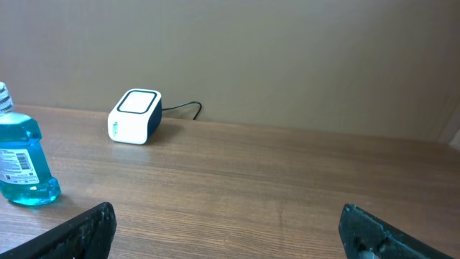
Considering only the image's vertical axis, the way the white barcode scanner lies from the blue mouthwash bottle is up.
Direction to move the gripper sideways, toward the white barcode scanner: left.
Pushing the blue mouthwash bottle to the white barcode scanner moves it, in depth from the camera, farther
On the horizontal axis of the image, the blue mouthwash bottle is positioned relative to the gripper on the left.
